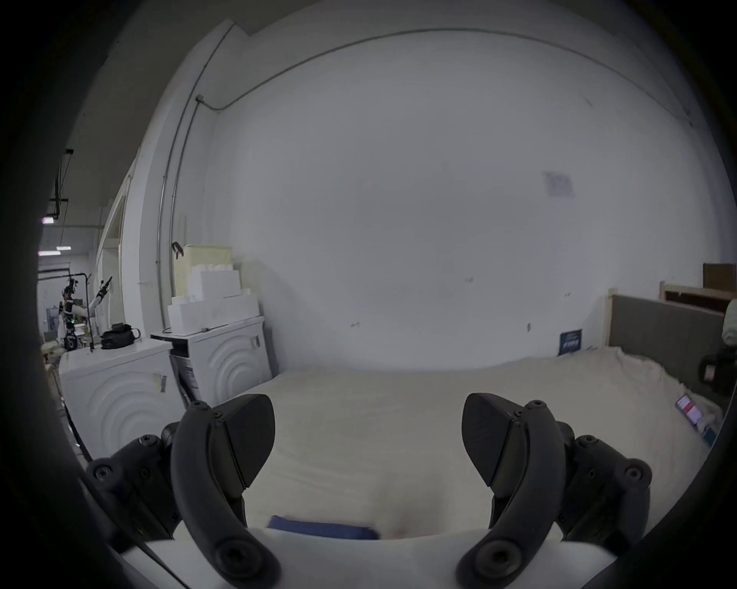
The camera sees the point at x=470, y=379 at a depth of 35.6 in.
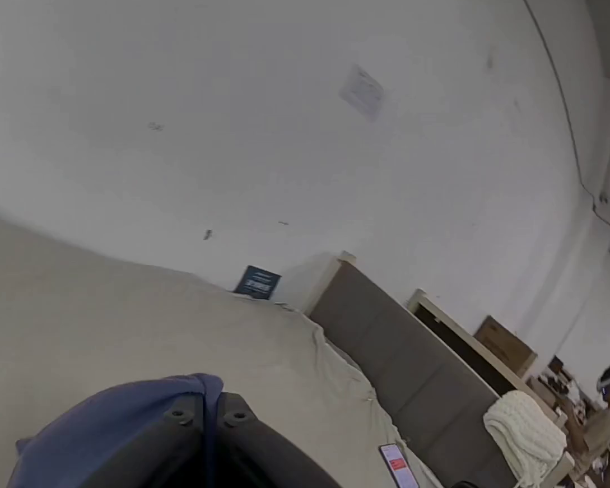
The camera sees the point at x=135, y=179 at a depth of 36.3 in.
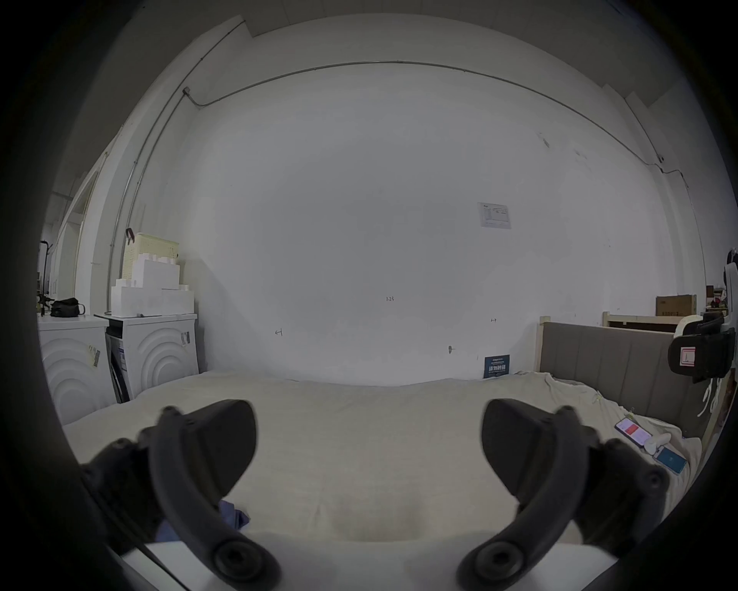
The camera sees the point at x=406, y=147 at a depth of 47.0 in.
